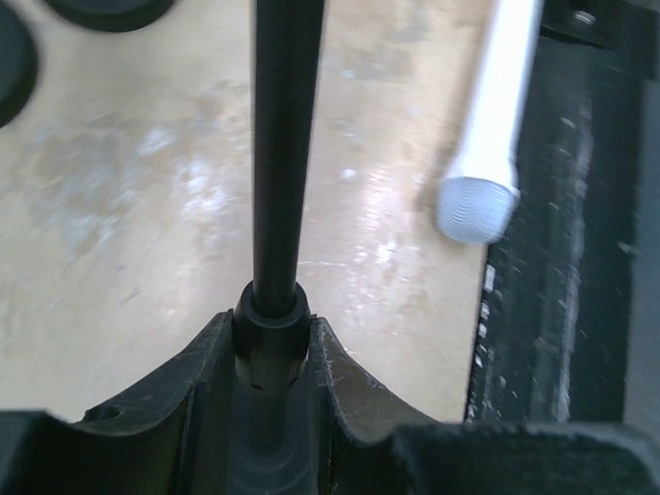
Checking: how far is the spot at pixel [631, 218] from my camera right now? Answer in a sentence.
It's about 0.349 m away.
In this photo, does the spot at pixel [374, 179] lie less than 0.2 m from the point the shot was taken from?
no
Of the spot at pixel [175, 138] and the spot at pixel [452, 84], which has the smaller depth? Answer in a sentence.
The spot at pixel [175, 138] is nearer the lens.
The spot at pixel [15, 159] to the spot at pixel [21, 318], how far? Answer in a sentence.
I'd say 0.099 m.
